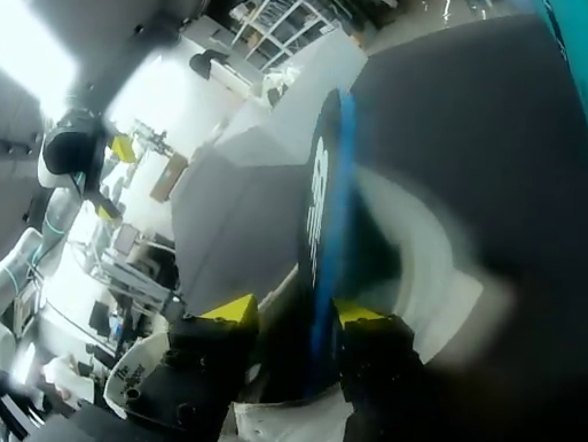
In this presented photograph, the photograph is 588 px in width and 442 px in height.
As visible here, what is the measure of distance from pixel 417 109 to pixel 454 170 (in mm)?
111

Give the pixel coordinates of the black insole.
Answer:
[320,206]

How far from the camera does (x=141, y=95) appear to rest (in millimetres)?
3380

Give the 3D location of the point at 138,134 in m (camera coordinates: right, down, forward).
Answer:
(-1.039, -0.556, 1.292)

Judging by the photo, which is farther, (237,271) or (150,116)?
(150,116)

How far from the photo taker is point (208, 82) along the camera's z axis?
3.982 m

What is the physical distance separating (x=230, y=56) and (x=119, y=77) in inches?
91.08

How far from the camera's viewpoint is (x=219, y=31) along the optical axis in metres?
3.808

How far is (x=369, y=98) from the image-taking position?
13.17 inches

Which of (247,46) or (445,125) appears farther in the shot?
(247,46)

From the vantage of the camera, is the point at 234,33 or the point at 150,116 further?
the point at 234,33

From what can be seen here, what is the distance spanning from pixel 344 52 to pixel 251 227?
38.3 cm

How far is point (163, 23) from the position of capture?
10.132ft

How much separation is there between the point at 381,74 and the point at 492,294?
381 mm

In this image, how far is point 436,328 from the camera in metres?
0.133

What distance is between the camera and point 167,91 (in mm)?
3630

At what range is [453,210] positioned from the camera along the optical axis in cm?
16.3

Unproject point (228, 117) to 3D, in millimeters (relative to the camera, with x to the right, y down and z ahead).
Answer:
(-1308, -2039, 4387)
